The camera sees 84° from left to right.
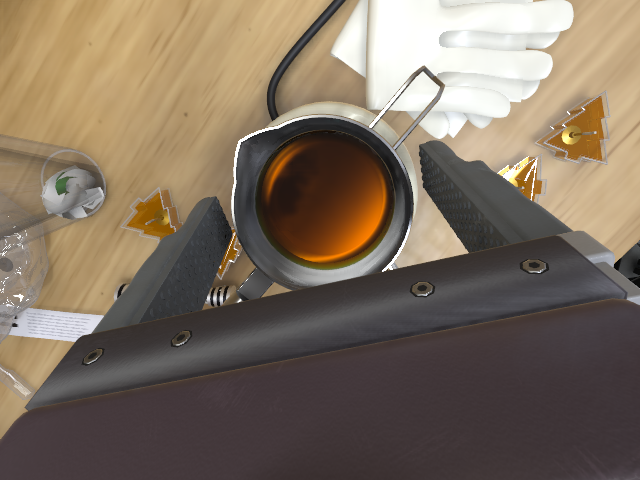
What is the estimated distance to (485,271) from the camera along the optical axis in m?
0.068

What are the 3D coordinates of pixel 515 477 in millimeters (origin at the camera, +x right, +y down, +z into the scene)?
(21, 26, 38)

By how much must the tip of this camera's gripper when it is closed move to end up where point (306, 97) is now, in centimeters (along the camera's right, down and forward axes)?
(-1.0, -7.8, 7.1)

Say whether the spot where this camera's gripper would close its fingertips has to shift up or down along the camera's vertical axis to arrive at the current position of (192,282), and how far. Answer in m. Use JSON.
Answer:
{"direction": "down", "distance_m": 0.042}

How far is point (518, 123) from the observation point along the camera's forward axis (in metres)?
0.249

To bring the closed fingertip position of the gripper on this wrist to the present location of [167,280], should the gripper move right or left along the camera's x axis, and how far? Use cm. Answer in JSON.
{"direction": "left", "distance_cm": 5.3}

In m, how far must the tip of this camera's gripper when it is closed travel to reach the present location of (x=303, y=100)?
0.105

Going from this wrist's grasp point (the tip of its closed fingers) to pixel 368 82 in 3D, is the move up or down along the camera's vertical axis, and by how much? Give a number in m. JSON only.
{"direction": "up", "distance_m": 0.078}

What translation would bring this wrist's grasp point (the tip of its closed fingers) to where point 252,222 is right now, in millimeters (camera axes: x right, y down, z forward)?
(-35, 16, 0)

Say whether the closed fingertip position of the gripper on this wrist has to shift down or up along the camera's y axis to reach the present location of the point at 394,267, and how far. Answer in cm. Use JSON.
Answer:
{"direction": "down", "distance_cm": 4.4}

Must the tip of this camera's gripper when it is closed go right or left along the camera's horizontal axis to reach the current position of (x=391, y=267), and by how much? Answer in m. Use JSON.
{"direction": "right", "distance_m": 0.049}

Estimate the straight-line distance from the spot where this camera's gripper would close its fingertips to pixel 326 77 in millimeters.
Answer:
113

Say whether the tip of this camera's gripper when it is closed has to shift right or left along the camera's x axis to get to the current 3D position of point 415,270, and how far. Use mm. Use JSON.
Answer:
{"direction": "right", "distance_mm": 20}

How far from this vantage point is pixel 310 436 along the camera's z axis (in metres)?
0.048

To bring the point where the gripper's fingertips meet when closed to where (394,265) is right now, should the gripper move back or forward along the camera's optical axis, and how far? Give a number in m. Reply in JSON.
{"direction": "forward", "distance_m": 0.062}

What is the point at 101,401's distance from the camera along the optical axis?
0.064 meters

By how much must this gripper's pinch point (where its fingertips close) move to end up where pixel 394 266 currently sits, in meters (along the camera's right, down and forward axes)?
(0.052, 0.043, 0.062)
